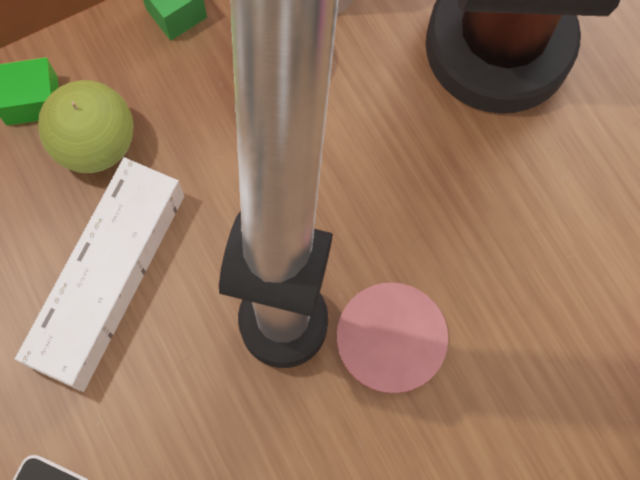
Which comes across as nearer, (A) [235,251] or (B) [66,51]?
(A) [235,251]

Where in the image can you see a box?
(101,275)

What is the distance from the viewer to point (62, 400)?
0.726 metres

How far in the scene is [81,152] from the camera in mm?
727

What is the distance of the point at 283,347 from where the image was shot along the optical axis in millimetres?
705

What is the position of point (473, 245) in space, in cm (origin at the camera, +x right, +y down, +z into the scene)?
(12.7, 0.5, 76.7)

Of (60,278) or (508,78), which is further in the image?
(508,78)

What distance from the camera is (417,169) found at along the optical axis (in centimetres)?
78.6

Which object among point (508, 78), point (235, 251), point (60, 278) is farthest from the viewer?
point (508, 78)

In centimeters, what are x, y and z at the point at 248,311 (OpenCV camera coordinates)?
(-5.5, 5.5, 71.3)

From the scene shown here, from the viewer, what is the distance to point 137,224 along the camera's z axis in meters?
0.728

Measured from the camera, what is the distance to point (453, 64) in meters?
0.776

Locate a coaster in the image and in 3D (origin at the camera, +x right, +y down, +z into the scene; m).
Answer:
(392, 337), at (0.058, 0.078, 0.740)

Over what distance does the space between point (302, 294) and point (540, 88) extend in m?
0.340

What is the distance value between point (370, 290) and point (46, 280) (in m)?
0.264

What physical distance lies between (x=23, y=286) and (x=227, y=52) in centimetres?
26.6

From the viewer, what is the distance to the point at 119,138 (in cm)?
73.8

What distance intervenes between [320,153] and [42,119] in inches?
14.58

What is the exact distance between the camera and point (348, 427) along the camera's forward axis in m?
0.723
